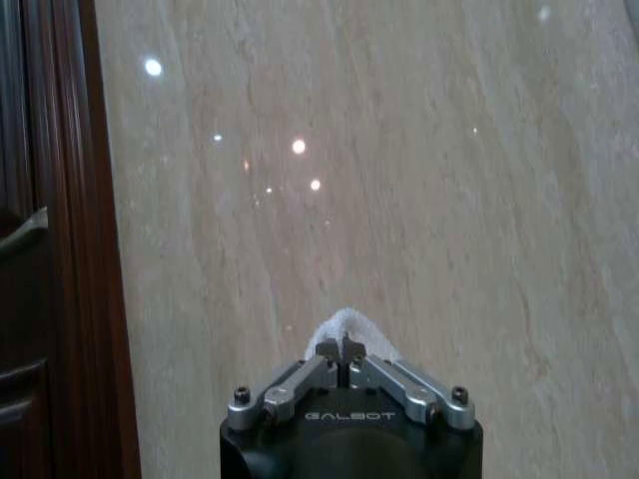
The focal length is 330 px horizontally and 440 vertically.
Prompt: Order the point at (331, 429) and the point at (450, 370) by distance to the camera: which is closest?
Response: The closer one is the point at (331, 429).

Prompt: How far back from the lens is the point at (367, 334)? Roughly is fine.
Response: The camera is 220 millimeters from the point at (367, 334).

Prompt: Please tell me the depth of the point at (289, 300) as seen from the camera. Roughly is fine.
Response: Approximately 291 millimeters.

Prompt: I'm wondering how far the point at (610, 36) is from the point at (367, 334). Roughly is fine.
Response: Approximately 303 millimeters.

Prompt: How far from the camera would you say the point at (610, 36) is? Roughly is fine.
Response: Depth: 288 millimeters.

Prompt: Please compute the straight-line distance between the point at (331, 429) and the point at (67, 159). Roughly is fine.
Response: Estimated: 338 millimeters.

